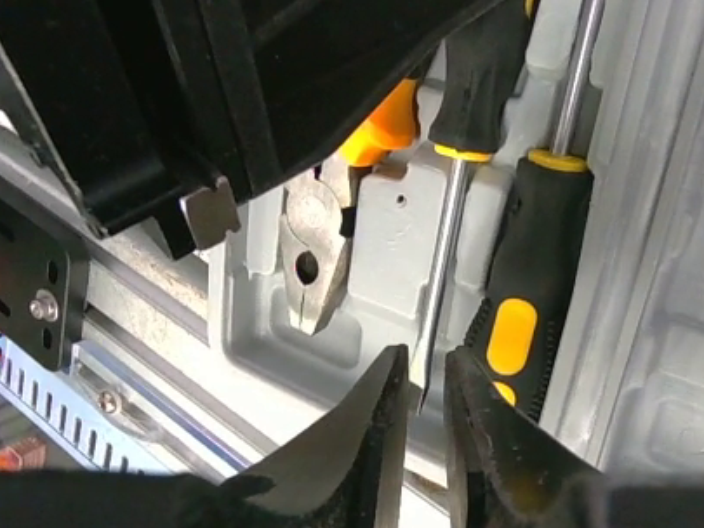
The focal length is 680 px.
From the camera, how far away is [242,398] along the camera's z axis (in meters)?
0.27

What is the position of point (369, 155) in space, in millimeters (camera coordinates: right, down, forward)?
(5, -29, 181)

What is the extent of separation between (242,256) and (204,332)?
0.05 meters

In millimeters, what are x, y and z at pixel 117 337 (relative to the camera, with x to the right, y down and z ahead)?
(-102, 32, 310)

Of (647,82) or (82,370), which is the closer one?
(647,82)

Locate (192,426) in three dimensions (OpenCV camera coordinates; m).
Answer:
(-0.066, 0.068, 0.291)

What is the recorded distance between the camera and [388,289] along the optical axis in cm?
19.5

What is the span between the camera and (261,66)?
110mm

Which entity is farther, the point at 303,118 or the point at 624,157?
the point at 624,157

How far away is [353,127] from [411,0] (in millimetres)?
27

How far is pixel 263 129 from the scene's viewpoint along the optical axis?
0.319ft

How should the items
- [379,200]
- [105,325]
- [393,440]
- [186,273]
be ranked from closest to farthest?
[393,440]
[379,200]
[186,273]
[105,325]

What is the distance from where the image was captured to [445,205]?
0.577 feet

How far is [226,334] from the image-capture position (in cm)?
24.1

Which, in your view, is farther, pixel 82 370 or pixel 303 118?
pixel 82 370

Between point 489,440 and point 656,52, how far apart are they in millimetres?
95

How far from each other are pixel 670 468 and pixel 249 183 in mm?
138

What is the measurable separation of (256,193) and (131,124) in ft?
0.08

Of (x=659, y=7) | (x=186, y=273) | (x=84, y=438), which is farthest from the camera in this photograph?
(x=84, y=438)

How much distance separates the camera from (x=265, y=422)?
263 mm

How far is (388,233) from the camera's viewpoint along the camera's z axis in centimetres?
18.8

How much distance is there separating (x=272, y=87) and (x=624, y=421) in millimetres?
126

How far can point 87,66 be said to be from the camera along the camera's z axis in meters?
0.07
